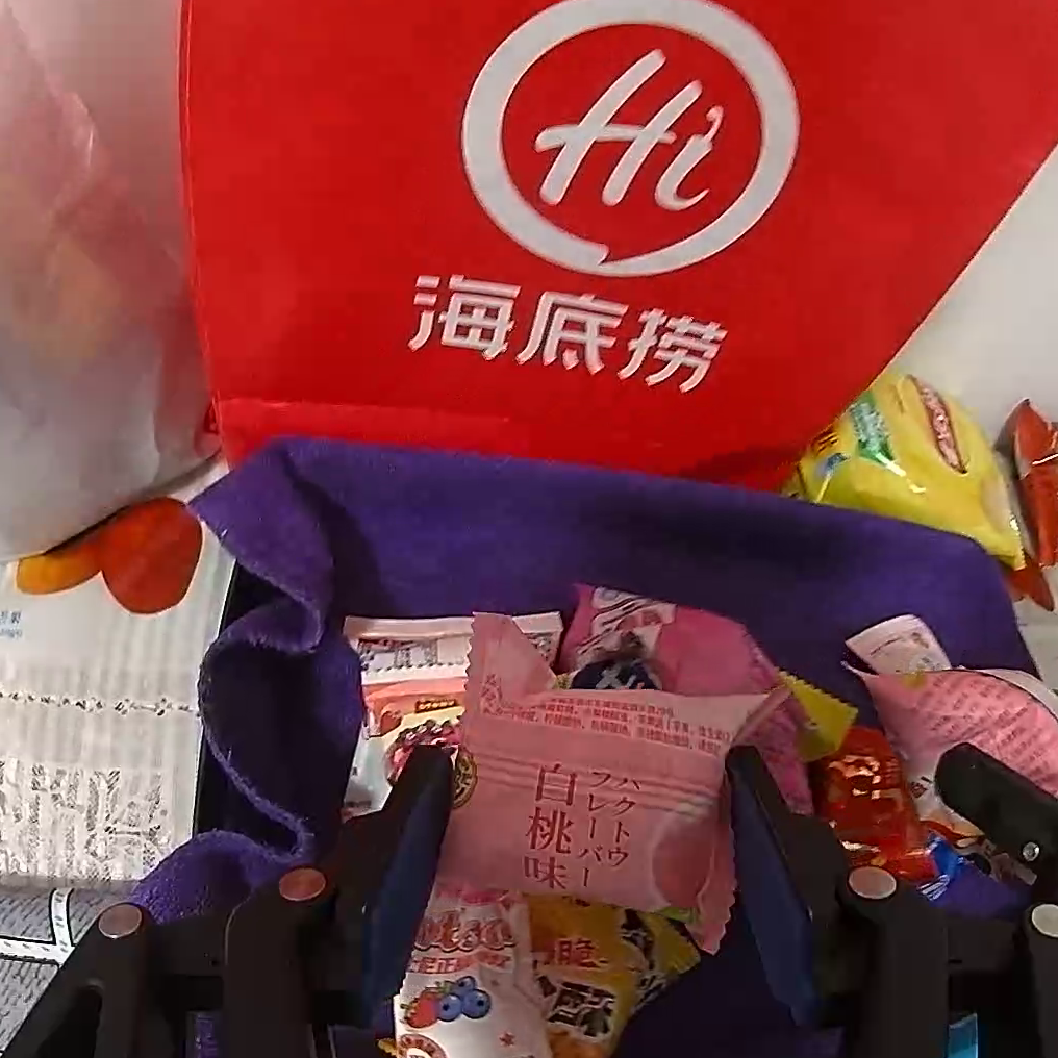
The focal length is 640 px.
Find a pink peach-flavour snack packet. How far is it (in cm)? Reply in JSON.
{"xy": [598, 797], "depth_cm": 9.9}
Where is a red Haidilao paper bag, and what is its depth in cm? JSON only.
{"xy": [622, 168], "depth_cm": 13.4}
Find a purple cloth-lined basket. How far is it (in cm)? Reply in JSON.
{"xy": [344, 529], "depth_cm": 20.7}
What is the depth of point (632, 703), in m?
0.106
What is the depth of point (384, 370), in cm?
18.3
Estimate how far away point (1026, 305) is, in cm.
30.7
